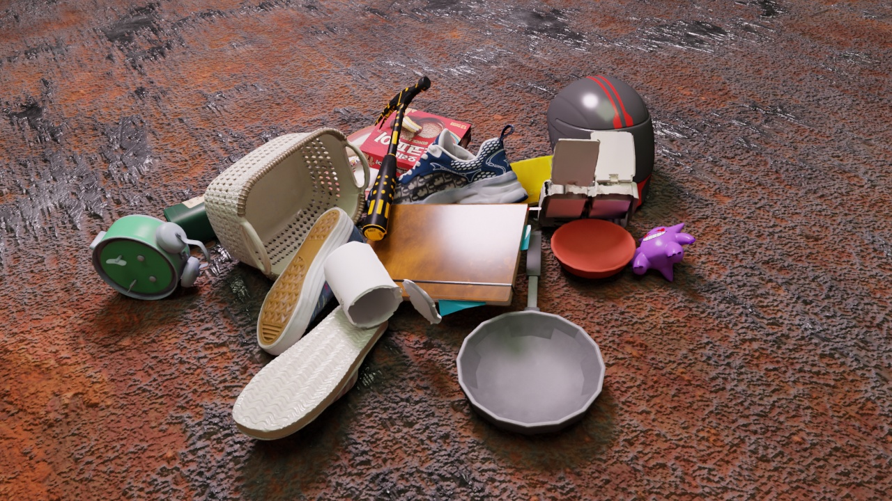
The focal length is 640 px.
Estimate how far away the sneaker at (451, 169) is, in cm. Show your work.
Edge pixels: (392, 199), (528, 196)
Physical span across the line of sight: about 21.2 cm
Apparent span = sqrt((528 - 392)^2 + (199 - 196)^2) = 136 px
Depth = focal length * physical span / apparent span = 640 * 21.2 / 136 = 99.8 cm
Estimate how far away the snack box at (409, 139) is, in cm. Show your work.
Edge pixels: (370, 164), (470, 124)
Physical span across the line of sight: about 19.0 cm
Apparent span = sqrt((470 - 370)^2 + (164 - 124)^2) = 108 px
Depth = focal length * physical span / apparent span = 640 * 19.0 / 108 = 112.6 cm
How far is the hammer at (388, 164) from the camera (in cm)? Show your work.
Edge pixels: (419, 78), (372, 240)
Physical span across the line of sight: about 26.6 cm
Apparent span = sqrt((419 - 372)^2 + (240 - 78)^2) = 169 px
Depth = focal length * physical span / apparent span = 640 * 26.6 / 169 = 100.7 cm
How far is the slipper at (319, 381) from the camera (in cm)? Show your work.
Edge pixels: (248, 435), (384, 322)
Physical span across the line of sight: about 22.6 cm
Apparent span = sqrt((384 - 248)^2 + (435 - 322)^2) = 177 px
Depth = focal length * physical span / apparent span = 640 * 22.6 / 177 = 81.7 cm
